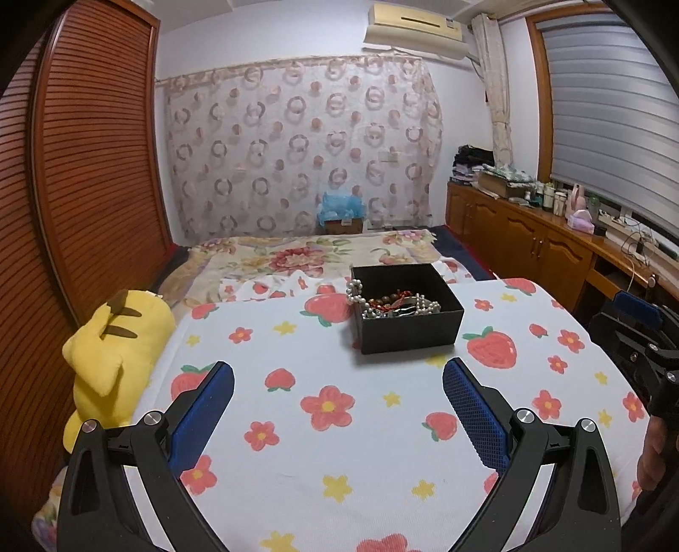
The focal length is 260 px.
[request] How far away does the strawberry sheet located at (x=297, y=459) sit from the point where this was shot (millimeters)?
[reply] 202
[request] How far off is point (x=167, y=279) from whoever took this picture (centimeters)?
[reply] 94.7
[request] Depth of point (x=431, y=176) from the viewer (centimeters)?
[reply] 203.9
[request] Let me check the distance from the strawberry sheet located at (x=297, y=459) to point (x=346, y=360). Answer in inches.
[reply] 5.4
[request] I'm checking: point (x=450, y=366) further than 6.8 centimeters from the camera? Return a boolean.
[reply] true
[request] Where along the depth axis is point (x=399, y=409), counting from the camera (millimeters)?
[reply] 246
